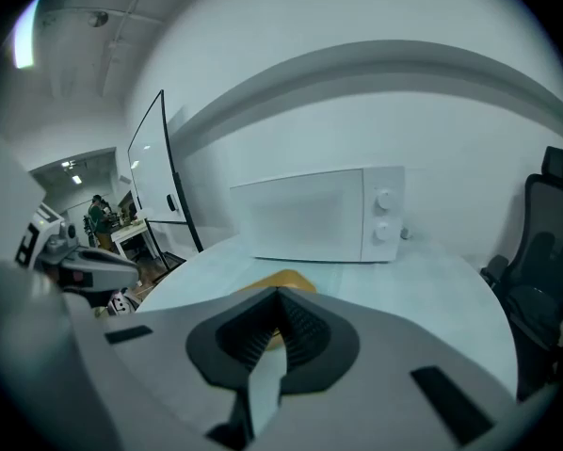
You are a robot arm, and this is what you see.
Q: From where the camera stands, is the yellow container or point (167, 232) closer?
A: The yellow container.
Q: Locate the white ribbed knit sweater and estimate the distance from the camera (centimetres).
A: White ribbed knit sweater not found.
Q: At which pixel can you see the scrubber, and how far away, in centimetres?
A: No scrubber visible.
Q: which is deeper point (277, 109) or point (251, 227)
A: Point (277, 109).
